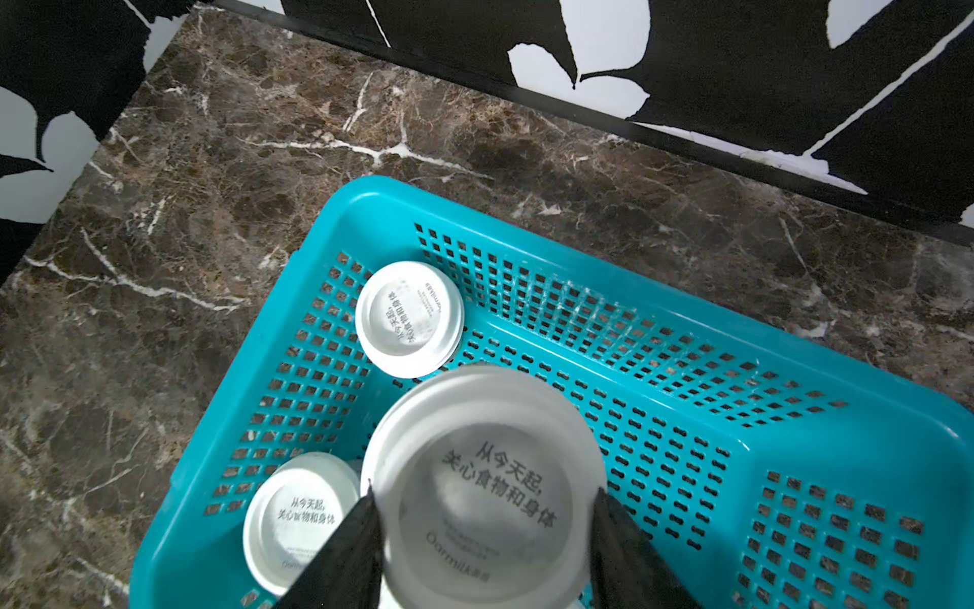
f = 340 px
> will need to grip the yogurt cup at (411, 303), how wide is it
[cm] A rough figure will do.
Roughly 7 cm
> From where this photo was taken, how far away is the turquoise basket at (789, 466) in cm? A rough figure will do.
Roughly 21 cm
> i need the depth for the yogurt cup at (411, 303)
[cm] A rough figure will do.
Roughly 23 cm
